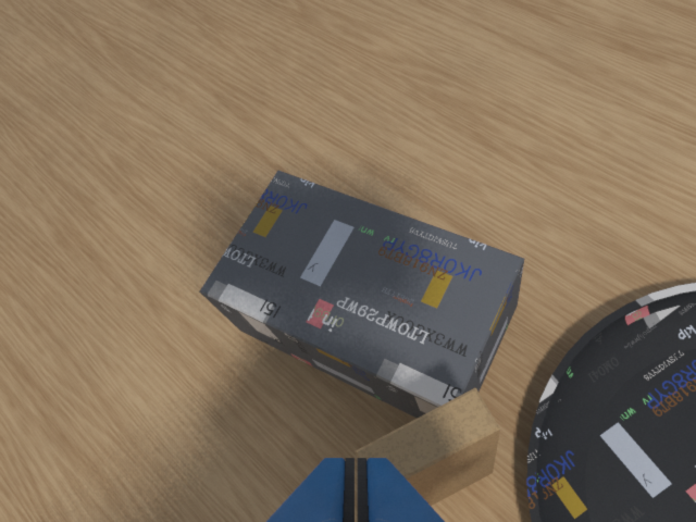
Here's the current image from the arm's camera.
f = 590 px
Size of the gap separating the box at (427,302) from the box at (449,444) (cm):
0.6
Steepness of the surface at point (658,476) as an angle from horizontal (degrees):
0
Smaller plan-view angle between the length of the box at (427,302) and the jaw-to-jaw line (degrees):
28
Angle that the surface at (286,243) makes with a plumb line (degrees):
90
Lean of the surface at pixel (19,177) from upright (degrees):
90
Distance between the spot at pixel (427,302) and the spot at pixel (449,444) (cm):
7.9
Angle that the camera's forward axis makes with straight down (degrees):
29
